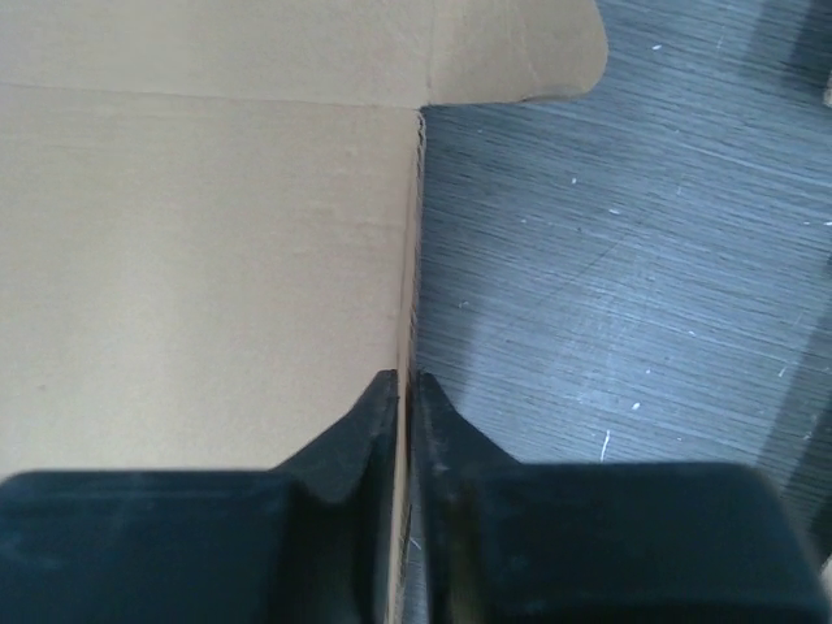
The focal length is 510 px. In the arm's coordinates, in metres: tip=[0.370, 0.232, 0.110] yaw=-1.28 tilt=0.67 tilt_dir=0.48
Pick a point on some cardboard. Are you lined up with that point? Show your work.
Cardboard: at (212, 159)
Where the gripper would land if it went straight down: (434, 313)
Gap right in the picture ≈ -0.097 m
Gap up in the picture ≈ 0.070 m
Picture right, in the arm's axes = (cos(yaw), sin(yaw)) = (cos(-1.28), sin(-1.28)) = (0.287, -0.958)
Picture up, in the arm's axes = (-sin(yaw), cos(yaw)) = (0.958, 0.287)
Move = gap right · picture right + gap up · picture up = -0.097 · (0.287, -0.958) + 0.070 · (0.958, 0.287) = (0.039, 0.113) m
Goal = tip + move = (0.370, 0.232) + (0.039, 0.113) = (0.409, 0.345) m
Length of the move = √(0.039² + 0.113²) = 0.120 m
Lined up (within 0.02 m)? 0.120 ≥ 0.02, so no
